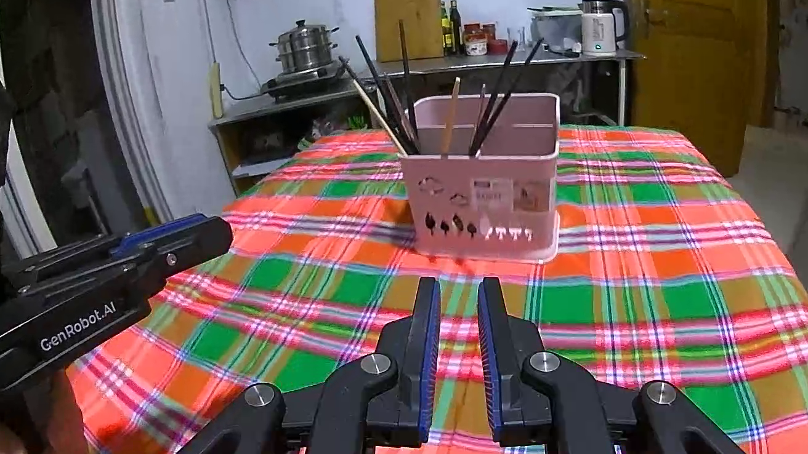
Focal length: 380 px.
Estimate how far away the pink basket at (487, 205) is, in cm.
35.0
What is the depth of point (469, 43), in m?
1.664
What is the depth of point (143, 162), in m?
1.053
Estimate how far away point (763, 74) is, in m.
2.279
